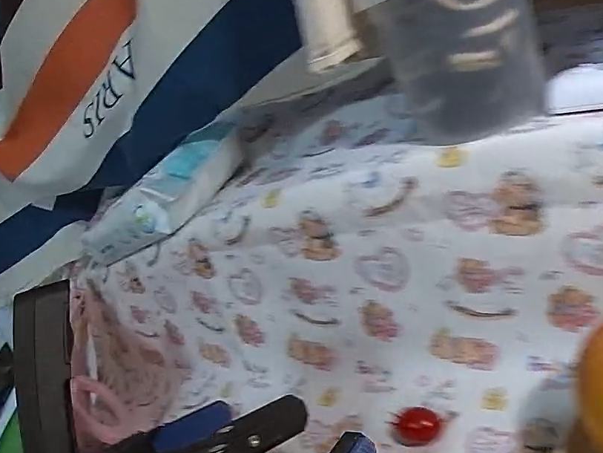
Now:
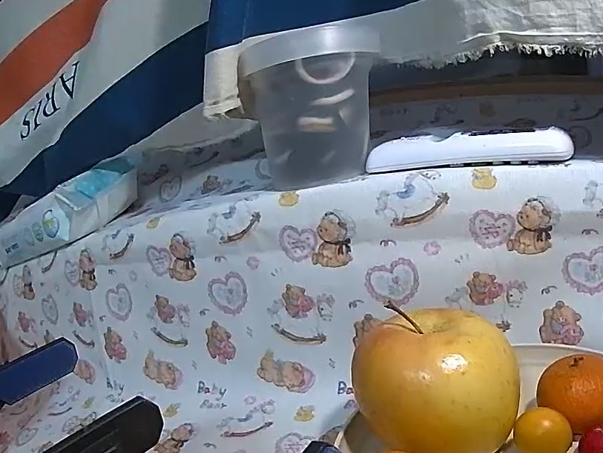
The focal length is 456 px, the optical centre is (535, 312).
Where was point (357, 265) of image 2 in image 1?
[551, 232]
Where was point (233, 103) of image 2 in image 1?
[349, 49]
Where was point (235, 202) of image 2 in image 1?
[376, 164]
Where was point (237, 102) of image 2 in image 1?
[355, 46]
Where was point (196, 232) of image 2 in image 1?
[331, 206]
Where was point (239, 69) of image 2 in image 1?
[348, 5]
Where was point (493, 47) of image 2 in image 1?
out of view
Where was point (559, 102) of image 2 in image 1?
out of view
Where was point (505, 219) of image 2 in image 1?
out of view
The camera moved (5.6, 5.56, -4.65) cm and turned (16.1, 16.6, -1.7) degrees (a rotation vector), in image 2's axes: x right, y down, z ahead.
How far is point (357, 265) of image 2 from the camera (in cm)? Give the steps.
Match in image 1: (551, 232)
Lens distortion: too large to triangulate
Estimated depth ≈ 28.4 cm
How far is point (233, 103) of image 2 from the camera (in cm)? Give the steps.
Match in image 1: (349, 49)
Lens distortion: too large to triangulate
Estimated depth ≈ 23.3 cm
